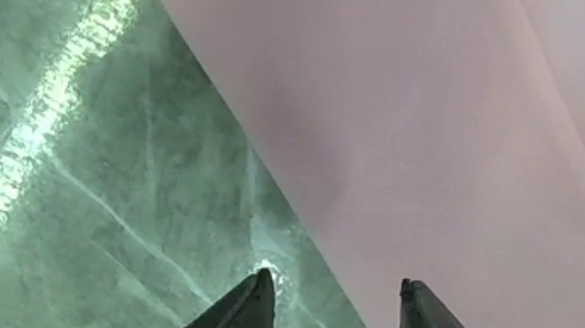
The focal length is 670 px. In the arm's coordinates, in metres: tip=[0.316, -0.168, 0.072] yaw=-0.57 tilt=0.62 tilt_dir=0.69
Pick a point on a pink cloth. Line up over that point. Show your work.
Pink cloth: pixel (558, 62)
Going straight down, the gripper lands at: (301, 213)
Gap right in the picture ≈ 0.082 m
Gap up in the picture ≈ 0.046 m
Picture right, in the arm's axes = (cos(yaw), sin(yaw)) = (cos(-0.57), sin(-0.57)) = (0.842, -0.540)
Picture up, in the arm's axes = (-sin(yaw), cos(yaw)) = (0.540, 0.842)
Move = gap right × picture right + gap up × picture up = 0.082 × (0.842, -0.540) + 0.046 × (0.540, 0.842) = (0.094, -0.006) m
Goal = tip + move = (0.316, -0.168) + (0.094, -0.006) = (0.410, -0.174) m
Distance to move = √(0.094² + (-0.006)²) = 0.094 m
Lined up already (within 0.02 m)? 0.094 ≥ 0.02, so no
